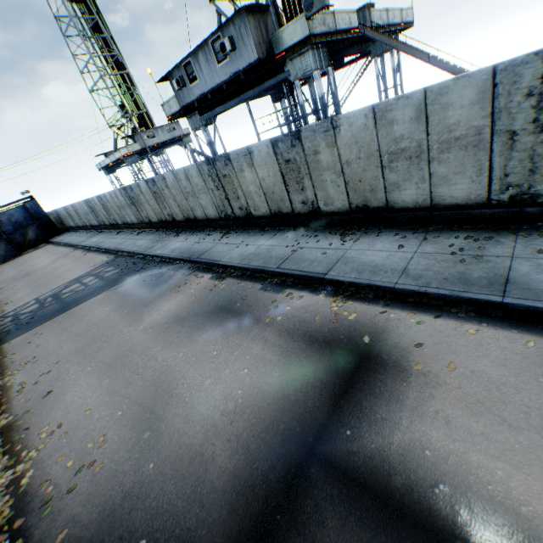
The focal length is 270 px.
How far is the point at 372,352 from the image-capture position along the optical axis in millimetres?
5027

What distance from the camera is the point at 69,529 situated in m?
4.15

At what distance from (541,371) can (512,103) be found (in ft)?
16.9

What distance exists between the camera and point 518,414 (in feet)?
11.5

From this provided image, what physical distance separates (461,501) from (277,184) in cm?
968

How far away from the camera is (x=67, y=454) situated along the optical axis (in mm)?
5395

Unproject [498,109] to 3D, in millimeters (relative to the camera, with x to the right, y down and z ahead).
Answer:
(4689, -3357, 5609)

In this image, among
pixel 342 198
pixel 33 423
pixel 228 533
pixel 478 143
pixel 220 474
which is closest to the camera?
pixel 228 533

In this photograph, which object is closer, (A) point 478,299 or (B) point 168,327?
(A) point 478,299

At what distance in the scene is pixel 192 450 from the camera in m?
4.57

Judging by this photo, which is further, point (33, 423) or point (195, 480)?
point (33, 423)

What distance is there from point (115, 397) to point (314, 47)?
15064 millimetres

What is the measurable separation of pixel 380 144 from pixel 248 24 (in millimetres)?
8777

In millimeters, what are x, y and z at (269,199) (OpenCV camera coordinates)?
(-88, -2958, 11203)

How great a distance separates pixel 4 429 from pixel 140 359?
3474mm

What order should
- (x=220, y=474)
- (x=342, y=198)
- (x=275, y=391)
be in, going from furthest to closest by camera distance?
(x=342, y=198)
(x=275, y=391)
(x=220, y=474)

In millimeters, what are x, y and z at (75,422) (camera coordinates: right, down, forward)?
(-4408, 3380, 6094)

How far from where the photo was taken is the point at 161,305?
380 inches

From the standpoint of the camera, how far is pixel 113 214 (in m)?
24.4

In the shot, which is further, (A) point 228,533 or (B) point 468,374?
(B) point 468,374

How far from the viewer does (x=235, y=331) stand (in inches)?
273

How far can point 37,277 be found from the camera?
68.7 feet

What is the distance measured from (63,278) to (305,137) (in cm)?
1797
